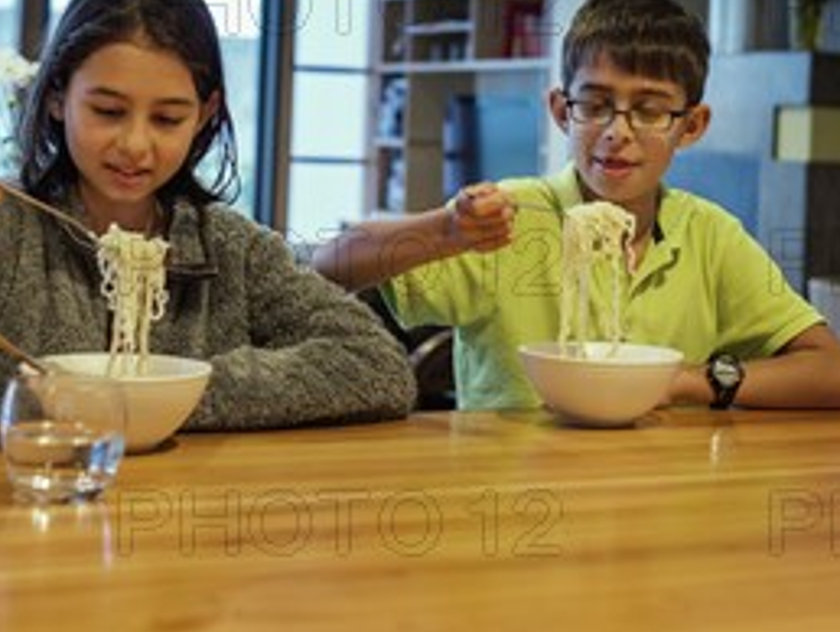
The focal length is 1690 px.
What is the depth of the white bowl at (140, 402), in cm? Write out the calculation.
Edge pixels: (43, 361), (212, 368)
Real size ≈ 13.2 cm
Apparent size = √((212 - 43)² + (368 - 361)²) = 169 px
Depth = focal length × real size / apparent size = 1690 × 13.2 / 169 = 132.0 cm
